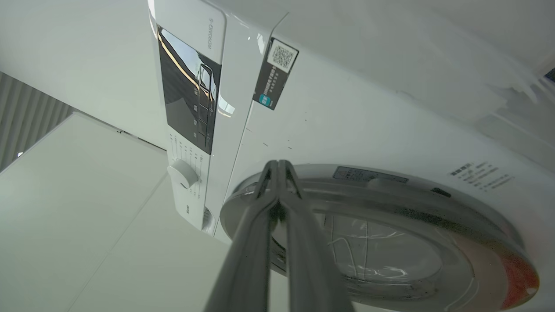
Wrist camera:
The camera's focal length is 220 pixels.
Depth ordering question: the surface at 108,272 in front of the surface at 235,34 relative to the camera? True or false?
False.
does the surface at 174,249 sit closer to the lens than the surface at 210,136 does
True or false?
False.
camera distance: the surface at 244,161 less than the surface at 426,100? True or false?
False.
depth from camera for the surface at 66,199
About 42.4 inches.
